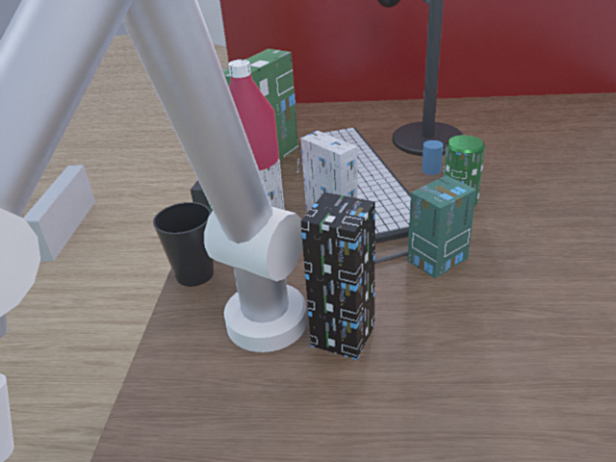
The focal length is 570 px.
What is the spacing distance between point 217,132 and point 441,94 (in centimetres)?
102.6

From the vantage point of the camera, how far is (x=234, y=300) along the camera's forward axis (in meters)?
0.812

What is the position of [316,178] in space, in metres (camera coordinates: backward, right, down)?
(-0.937, 0.014, -0.087)

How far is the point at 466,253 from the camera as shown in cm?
90.2

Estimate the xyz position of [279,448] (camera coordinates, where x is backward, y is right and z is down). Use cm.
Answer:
(-65.0, -3.3, 24.9)

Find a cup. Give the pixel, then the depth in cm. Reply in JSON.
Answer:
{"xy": [186, 244], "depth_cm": 84.1}

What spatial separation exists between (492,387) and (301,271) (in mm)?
343

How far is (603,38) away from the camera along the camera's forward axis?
135.5 centimetres

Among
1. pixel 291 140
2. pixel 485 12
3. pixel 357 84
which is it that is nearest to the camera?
pixel 291 140

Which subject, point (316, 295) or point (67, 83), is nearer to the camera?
point (67, 83)

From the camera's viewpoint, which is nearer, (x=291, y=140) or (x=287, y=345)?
(x=287, y=345)

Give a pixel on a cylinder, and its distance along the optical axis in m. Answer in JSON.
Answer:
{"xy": [432, 157], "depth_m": 1.121}

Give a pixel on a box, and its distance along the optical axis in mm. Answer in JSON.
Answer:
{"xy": [440, 225], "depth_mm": 822}

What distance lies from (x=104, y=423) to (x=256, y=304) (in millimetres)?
1224

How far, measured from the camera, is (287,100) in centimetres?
119.7

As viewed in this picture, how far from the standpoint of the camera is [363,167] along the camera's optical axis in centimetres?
115.1

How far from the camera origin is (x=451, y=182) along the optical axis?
33.86 inches

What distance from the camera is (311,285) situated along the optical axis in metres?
0.711

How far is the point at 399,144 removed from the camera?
123.5 centimetres

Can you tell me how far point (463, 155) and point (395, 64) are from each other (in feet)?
1.784
